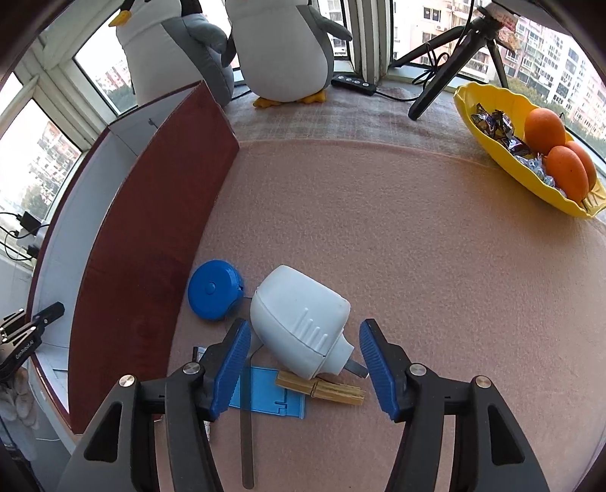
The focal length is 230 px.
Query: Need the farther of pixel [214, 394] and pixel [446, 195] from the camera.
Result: I think pixel [446, 195].
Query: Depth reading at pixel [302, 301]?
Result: It's roughly 122 millimetres from the lens.
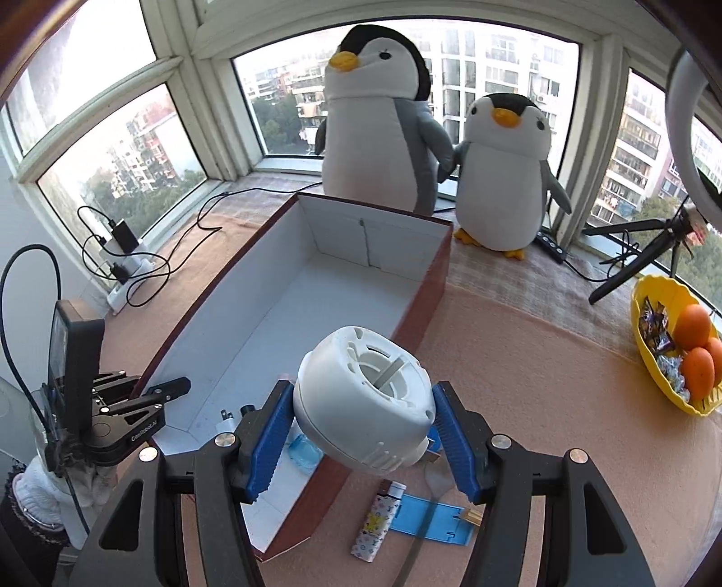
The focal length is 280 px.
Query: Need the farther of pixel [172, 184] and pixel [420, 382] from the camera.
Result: I think pixel [172, 184].
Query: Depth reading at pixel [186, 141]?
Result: It's roughly 478 millimetres from the lens.
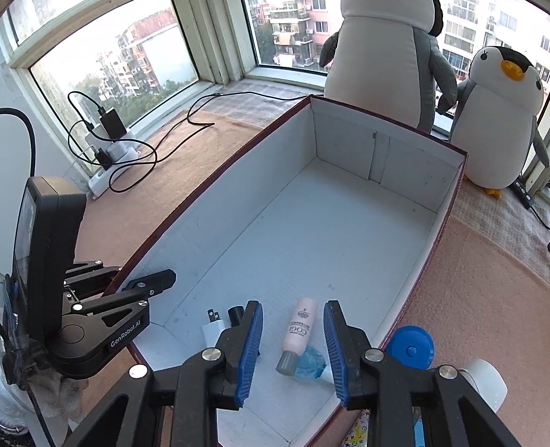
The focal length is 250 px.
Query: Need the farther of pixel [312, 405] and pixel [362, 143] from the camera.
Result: I think pixel [362, 143].
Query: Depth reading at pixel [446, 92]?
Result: It's roughly 235 millimetres from the lens.
